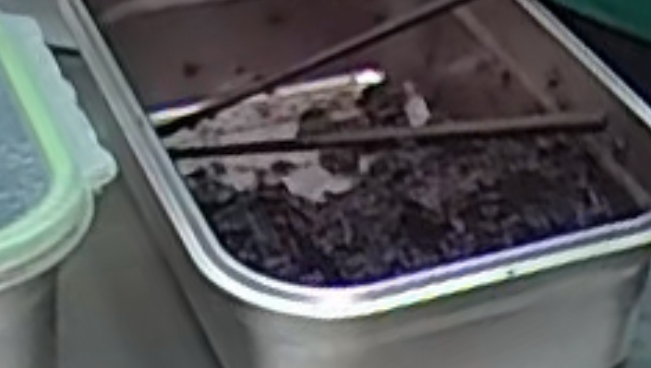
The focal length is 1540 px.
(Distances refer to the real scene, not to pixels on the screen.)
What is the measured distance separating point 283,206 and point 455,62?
0.203 metres

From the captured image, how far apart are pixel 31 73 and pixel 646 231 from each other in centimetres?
24.8

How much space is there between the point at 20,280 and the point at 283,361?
0.094m

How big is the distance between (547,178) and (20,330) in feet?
0.706

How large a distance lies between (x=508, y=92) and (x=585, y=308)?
0.460 ft

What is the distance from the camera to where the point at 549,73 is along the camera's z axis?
656mm

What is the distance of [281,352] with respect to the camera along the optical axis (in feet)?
1.760

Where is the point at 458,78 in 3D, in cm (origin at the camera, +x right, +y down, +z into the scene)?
(6.7, -5.3, 77.0)

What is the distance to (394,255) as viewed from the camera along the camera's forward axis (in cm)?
58.1

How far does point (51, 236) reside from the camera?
533mm

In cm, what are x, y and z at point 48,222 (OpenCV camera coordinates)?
(-9.5, 1.3, 53.5)

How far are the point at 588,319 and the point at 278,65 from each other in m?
0.258

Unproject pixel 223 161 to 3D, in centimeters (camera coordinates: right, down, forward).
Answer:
(-4.7, -1.0, 71.0)

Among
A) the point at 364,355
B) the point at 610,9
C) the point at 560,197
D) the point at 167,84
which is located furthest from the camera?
the point at 610,9

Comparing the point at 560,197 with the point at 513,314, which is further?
the point at 560,197

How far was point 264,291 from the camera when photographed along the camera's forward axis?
514 millimetres

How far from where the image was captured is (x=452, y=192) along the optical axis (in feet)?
1.970

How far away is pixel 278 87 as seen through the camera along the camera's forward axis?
2.454 feet

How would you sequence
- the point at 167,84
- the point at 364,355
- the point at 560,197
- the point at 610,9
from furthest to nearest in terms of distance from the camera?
the point at 610,9 → the point at 167,84 → the point at 560,197 → the point at 364,355

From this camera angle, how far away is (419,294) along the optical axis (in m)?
0.513

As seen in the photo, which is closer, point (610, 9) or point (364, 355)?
point (364, 355)

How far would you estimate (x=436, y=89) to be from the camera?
0.770 m
